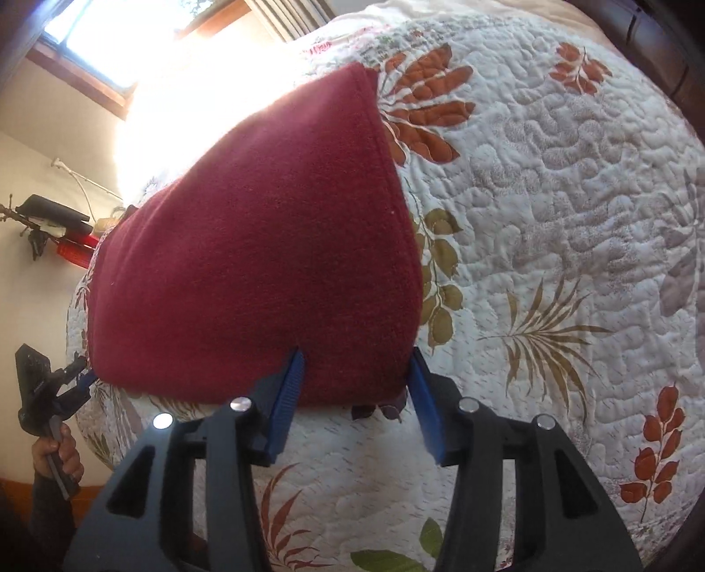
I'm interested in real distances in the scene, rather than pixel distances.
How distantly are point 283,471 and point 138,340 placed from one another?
0.437 ft

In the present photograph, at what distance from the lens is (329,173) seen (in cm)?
12.2

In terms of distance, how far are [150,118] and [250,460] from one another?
2390 mm

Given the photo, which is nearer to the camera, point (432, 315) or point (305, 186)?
point (305, 186)

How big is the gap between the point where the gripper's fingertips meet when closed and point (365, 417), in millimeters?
40

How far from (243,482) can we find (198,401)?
4.78 inches

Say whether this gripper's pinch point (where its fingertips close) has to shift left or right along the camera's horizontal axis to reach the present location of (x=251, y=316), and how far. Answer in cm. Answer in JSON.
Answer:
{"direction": "left", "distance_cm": 5.3}

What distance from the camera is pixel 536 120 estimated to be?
5.81 inches

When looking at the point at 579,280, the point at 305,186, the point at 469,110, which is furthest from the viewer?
the point at 469,110

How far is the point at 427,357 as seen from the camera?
0.166 metres

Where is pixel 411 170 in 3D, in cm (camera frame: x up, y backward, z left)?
(8.7, -18.4, -4.2)

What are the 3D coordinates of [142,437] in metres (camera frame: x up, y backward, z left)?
(-0.045, -0.054, 0.064)

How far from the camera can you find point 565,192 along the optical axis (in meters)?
0.146

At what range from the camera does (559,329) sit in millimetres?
153

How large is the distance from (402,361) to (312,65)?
0.854 meters

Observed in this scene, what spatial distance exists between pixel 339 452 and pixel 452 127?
24.1 cm

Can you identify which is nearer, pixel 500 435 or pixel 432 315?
pixel 500 435

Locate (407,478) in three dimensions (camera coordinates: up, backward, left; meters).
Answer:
(-0.115, -0.132, -0.032)

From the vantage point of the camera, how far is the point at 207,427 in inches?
2.49

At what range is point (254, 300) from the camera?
5.09 inches

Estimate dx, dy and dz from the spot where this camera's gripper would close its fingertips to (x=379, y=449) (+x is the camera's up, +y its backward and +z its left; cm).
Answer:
(-5.6, -0.8, -1.4)

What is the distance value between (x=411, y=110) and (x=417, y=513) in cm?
29.5

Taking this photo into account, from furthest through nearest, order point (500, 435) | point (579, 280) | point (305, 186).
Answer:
point (579, 280)
point (305, 186)
point (500, 435)

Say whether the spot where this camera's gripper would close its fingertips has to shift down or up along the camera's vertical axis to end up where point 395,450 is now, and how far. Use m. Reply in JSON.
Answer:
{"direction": "down", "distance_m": 0.059}

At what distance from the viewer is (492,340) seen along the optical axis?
0.169 meters

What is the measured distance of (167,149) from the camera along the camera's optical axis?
0.949 meters

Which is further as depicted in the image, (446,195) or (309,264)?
(446,195)
